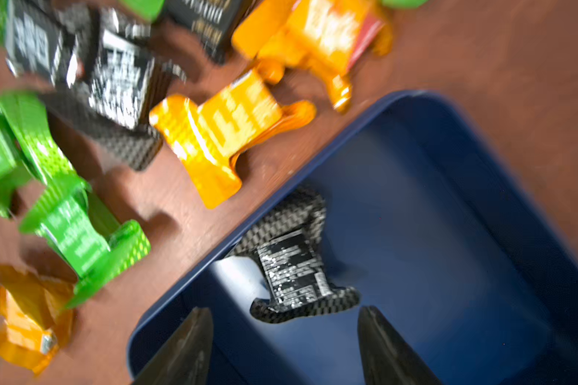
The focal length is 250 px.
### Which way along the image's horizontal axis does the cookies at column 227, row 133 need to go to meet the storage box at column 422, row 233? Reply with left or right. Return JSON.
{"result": "right"}

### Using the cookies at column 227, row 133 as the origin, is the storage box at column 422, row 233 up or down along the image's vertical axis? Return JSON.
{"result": "down"}

